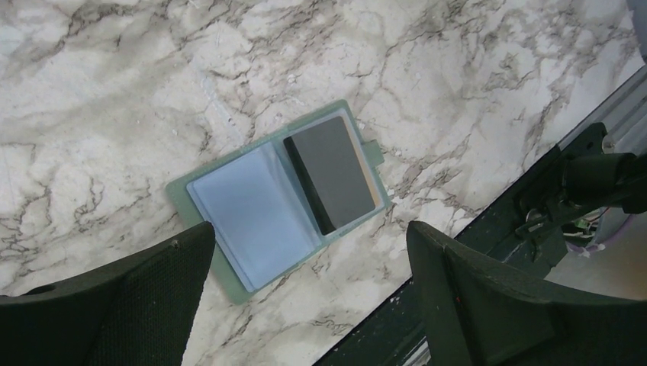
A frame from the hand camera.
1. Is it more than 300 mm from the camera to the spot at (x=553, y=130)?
Yes
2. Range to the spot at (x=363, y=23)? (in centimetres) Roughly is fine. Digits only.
29
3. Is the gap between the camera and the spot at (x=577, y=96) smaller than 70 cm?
Yes
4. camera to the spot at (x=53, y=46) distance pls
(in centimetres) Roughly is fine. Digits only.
20
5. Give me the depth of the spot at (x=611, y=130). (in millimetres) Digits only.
464
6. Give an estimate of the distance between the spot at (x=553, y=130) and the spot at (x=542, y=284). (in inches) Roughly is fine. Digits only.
16
